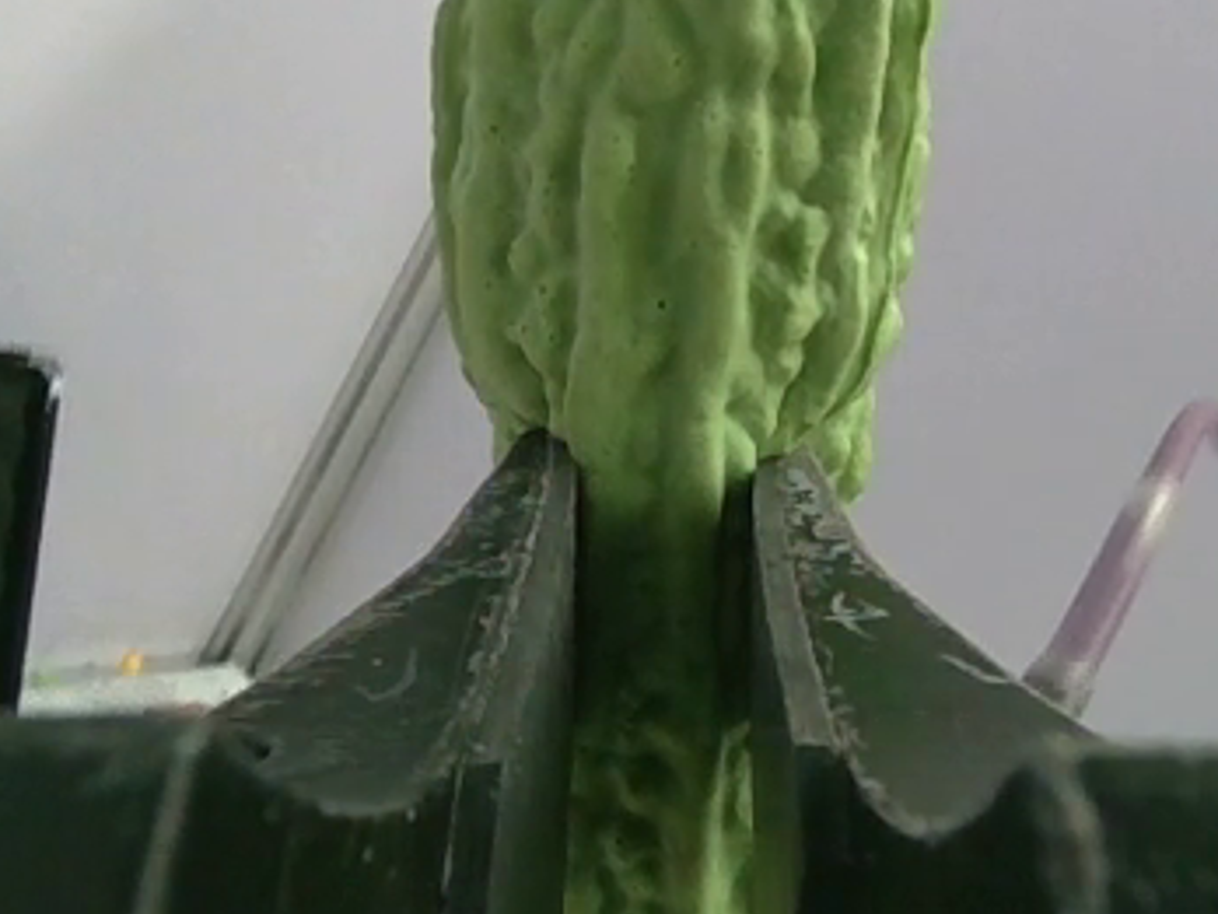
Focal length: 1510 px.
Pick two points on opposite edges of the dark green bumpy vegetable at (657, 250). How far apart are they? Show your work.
Physical span ≈ 4.2 cm
Endpoints: (439, 223), (901, 281)
Span in pixels = sqrt((901 - 439)^2 + (281 - 223)^2) = 466 px
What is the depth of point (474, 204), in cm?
13.3
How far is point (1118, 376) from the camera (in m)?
0.719
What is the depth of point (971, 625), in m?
0.747
